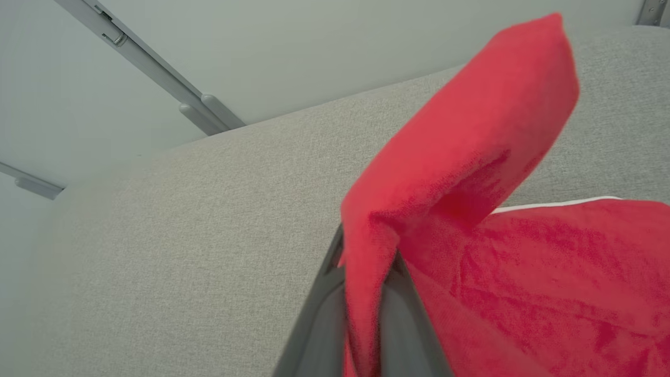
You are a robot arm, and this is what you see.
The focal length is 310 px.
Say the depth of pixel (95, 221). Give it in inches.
19.2 in
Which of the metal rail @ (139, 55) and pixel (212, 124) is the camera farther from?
pixel (212, 124)
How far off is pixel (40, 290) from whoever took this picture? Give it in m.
0.482 m
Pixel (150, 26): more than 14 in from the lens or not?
yes
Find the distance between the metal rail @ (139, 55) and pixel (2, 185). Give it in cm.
89.1 cm
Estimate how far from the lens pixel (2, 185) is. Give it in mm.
1066 mm
